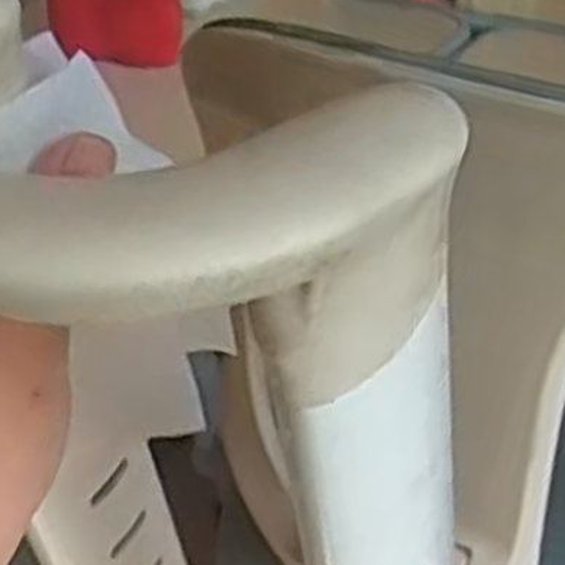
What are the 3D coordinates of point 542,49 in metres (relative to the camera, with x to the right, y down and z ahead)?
(0.216, -0.196, 0.972)

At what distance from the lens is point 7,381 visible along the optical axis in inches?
10.20

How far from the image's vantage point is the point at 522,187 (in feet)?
1.295

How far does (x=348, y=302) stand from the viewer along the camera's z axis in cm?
18.5

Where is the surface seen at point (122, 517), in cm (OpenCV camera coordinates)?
(-5.3, 7.7, 36.5)

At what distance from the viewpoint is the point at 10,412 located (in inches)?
10.23

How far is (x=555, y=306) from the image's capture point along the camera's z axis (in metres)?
0.413

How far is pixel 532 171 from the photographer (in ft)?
1.282

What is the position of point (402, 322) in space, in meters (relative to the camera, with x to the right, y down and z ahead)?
(0.021, 0.007, 0.204)

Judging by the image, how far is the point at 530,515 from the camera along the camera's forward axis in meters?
0.479

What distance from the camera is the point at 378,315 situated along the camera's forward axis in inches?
7.77

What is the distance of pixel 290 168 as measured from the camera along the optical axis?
0.558 feet

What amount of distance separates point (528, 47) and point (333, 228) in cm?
86.6

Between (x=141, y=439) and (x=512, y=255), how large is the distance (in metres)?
0.148

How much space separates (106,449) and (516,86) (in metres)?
0.184
